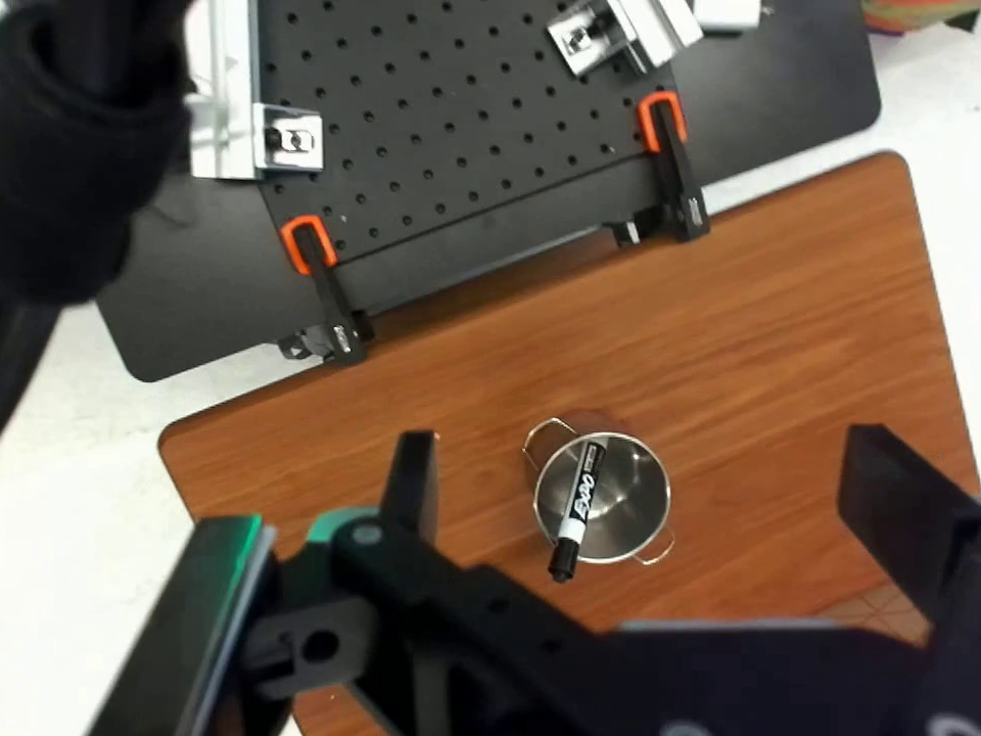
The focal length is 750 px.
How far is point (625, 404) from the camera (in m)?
0.58
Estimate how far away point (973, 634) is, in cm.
9.0
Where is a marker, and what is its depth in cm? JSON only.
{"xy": [596, 448], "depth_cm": 54.7}
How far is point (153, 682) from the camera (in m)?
0.09
